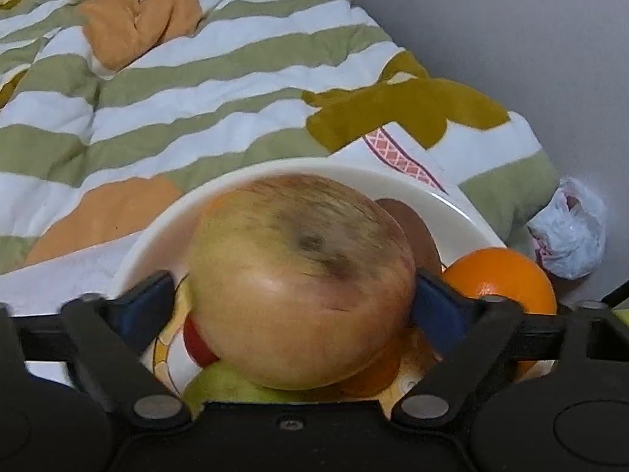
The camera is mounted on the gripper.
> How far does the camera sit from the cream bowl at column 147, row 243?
The cream bowl at column 147, row 243 sits about 19.9 cm away.
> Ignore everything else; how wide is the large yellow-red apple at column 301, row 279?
Looks like 6.4 cm.
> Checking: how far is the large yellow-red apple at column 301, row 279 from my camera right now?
About 10.9 cm.
